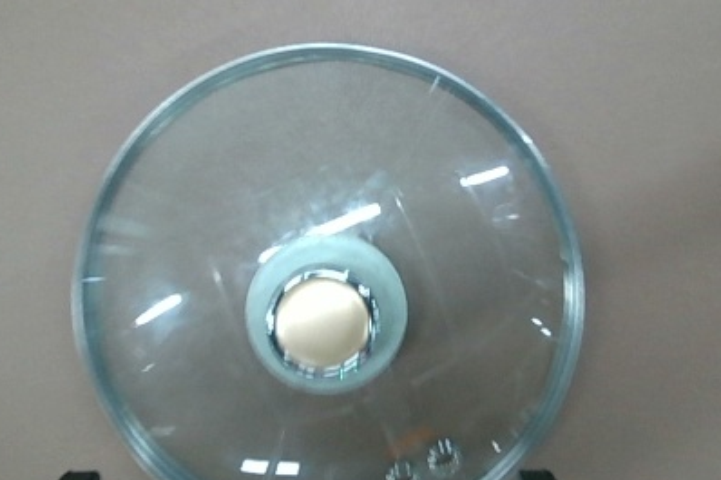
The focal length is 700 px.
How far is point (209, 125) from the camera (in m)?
0.331
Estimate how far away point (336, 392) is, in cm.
32.9
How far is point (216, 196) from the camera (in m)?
0.332
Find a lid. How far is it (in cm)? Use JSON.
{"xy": [326, 294], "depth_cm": 28.1}
